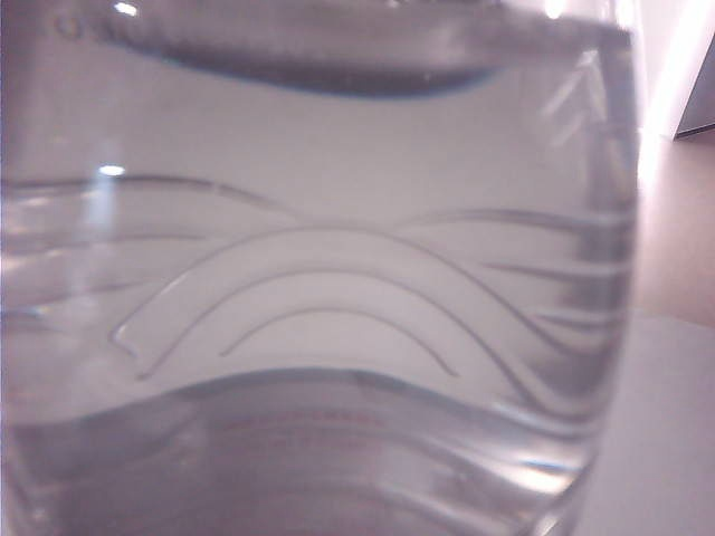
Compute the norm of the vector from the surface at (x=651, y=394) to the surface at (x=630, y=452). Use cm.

~5.5 cm

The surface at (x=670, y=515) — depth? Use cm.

~22.2 cm

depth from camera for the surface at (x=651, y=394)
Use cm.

~29.2 cm

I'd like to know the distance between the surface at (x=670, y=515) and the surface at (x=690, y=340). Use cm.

~16.2 cm

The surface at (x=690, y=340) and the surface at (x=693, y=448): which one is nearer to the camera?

The surface at (x=693, y=448)

